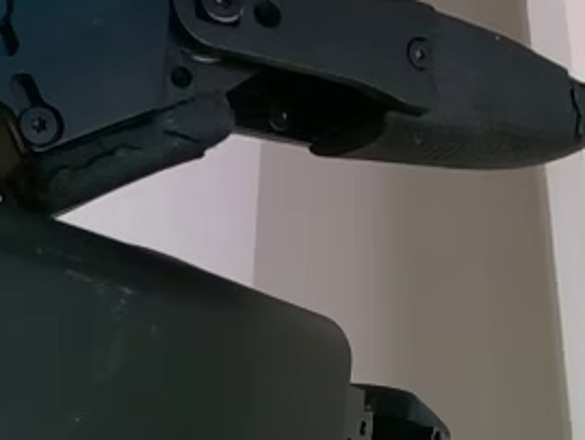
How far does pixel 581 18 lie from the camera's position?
36.40 inches

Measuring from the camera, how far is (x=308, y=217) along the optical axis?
0.82 metres

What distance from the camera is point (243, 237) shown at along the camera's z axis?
0.72 m

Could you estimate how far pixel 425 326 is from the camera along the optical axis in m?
0.76

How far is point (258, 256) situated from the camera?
0.81m

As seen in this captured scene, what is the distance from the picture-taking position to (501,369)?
736 mm

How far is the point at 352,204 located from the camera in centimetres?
81.4
